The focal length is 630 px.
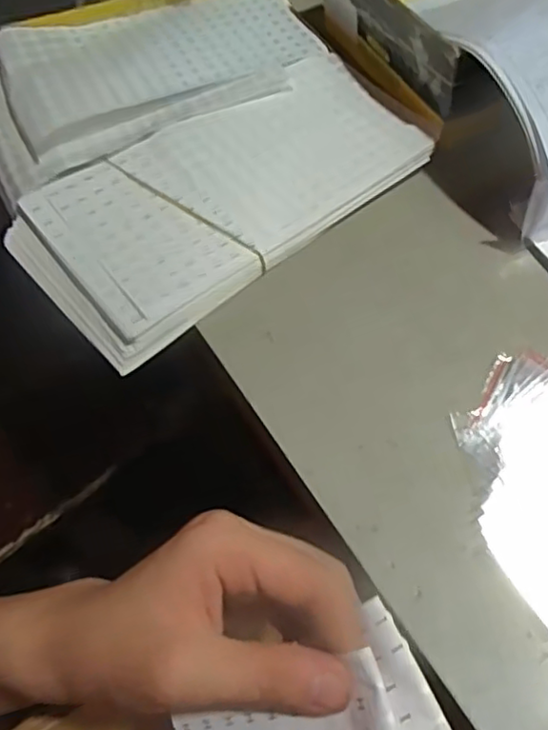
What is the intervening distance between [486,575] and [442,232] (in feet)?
0.718

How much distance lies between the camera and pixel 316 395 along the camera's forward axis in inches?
13.84

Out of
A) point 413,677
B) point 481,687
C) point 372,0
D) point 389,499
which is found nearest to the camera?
point 413,677

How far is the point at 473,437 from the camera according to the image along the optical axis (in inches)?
12.62

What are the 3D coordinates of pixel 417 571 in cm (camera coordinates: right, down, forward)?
(7.0, 9.9, 29.1)

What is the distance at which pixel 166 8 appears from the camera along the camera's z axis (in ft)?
1.776

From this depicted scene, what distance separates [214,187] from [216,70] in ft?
0.384

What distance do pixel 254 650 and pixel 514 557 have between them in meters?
0.129

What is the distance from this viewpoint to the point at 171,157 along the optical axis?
1.426ft

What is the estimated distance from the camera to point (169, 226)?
40.7 cm

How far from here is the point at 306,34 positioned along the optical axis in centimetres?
50.2

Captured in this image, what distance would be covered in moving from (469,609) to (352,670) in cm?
7.4

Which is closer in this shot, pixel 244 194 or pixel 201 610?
pixel 201 610

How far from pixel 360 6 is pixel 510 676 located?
1.414ft

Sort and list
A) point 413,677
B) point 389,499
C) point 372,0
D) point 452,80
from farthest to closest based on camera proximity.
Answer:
1. point 372,0
2. point 452,80
3. point 389,499
4. point 413,677

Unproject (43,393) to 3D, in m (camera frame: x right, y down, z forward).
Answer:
(-0.226, 0.030, 0.689)

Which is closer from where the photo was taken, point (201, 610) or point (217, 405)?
point (201, 610)

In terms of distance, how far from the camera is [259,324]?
0.380 m

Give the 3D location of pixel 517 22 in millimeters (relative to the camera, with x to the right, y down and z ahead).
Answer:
(158, -221, 388)

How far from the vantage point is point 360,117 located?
0.442 meters

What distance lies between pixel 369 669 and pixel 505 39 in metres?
0.359

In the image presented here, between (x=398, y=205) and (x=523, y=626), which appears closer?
(x=523, y=626)

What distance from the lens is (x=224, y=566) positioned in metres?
0.250
